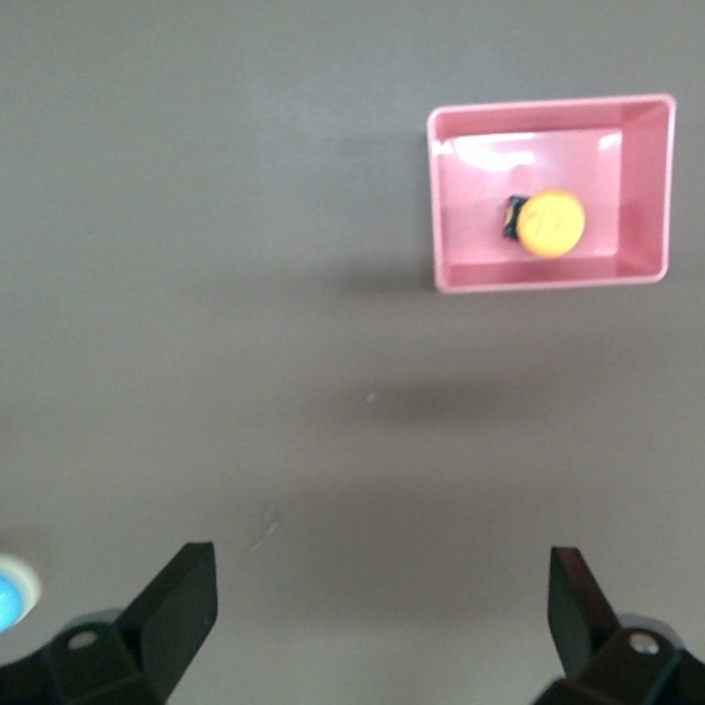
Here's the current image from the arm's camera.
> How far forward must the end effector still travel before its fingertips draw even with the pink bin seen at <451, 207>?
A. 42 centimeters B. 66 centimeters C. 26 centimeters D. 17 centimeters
C
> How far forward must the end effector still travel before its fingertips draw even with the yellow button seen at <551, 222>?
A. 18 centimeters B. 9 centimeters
A
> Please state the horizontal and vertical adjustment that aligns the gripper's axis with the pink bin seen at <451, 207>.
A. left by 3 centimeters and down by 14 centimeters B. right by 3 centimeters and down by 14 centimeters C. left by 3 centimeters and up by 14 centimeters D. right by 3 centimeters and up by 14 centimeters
D
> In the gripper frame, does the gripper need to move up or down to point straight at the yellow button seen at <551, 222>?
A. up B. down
A
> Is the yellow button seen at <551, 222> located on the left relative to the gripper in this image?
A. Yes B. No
B
